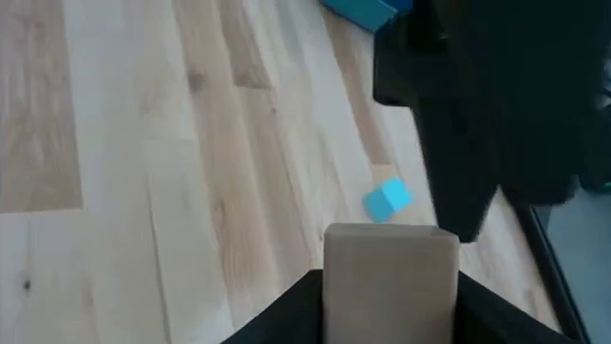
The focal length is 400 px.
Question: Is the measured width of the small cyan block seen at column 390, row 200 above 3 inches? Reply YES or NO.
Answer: NO

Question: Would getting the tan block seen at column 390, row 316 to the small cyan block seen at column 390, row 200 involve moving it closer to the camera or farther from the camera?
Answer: farther

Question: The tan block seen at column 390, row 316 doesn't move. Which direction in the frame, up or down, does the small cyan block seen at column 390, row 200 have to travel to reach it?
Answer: down

